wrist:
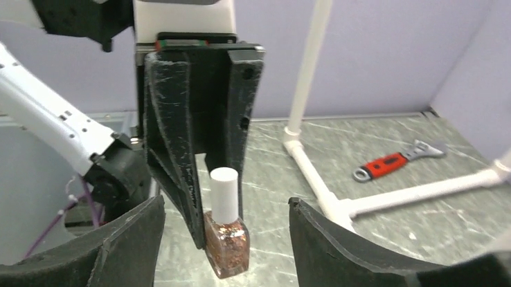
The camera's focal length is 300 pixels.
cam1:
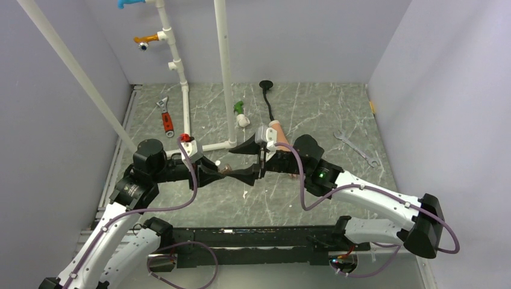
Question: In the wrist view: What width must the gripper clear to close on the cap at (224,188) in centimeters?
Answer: 1.5 centimeters

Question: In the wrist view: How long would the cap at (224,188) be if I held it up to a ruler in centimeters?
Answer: 3.3 centimeters

